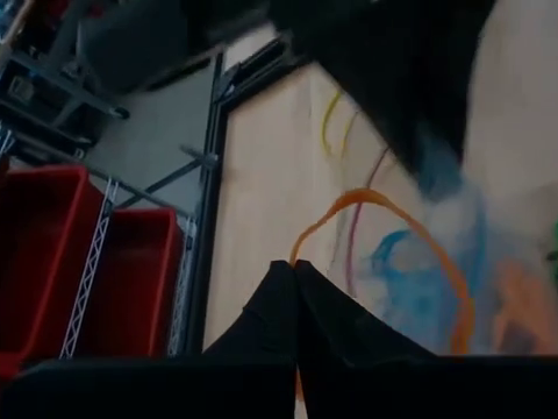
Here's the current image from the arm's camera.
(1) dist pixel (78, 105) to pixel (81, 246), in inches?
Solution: Roughly 107.2 inches.
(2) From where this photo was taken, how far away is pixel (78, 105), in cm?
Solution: Roughly 326.8 centimetres.
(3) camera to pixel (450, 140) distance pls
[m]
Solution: Roughly 0.129 metres.
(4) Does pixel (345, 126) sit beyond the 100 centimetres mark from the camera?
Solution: No.
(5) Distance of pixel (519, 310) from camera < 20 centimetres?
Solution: No.
